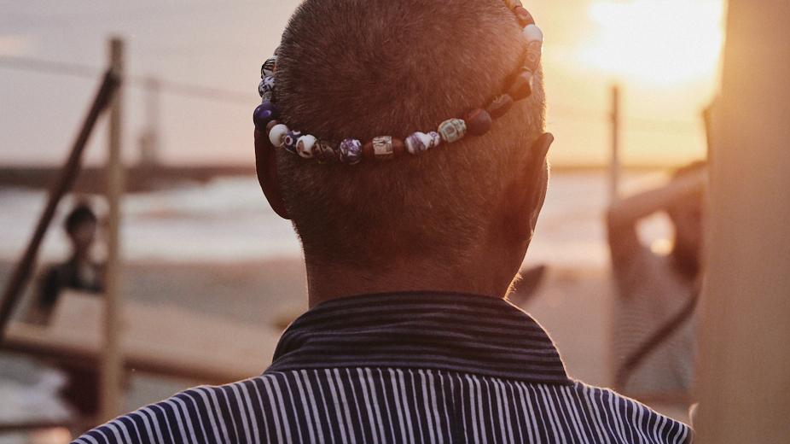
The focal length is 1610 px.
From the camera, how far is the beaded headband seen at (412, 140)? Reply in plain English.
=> 0.979 meters.
